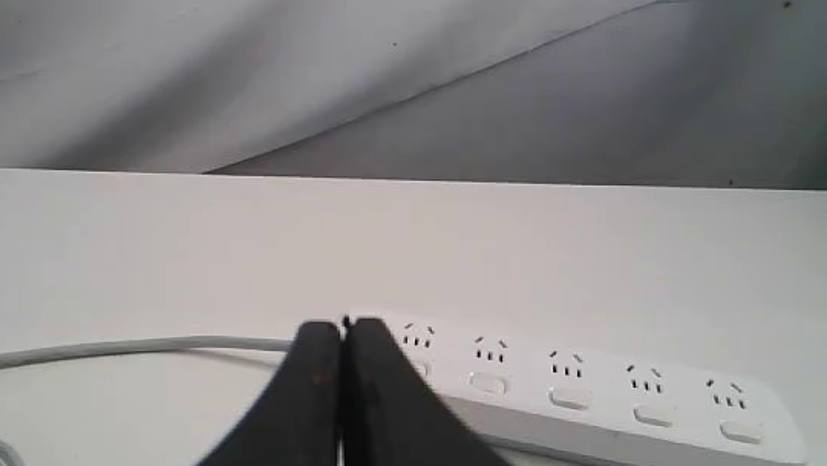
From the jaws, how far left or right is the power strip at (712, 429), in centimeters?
Something like 18.7cm to the right.

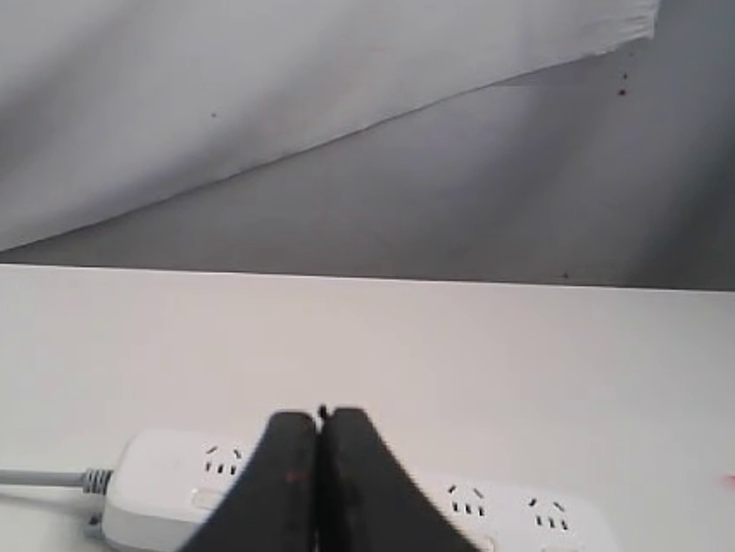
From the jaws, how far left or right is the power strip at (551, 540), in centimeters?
Something like 11.4cm to the right.

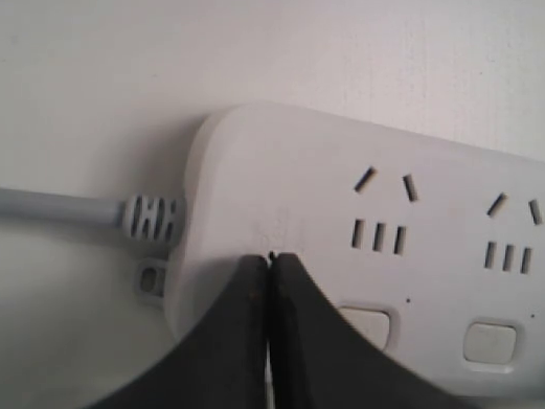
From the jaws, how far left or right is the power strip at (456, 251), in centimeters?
Something like 5.1cm to the right.

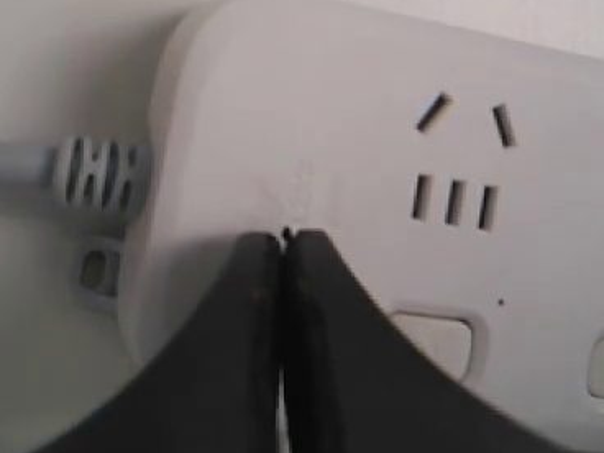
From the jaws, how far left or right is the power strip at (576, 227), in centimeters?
Something like 5.1cm to the right.

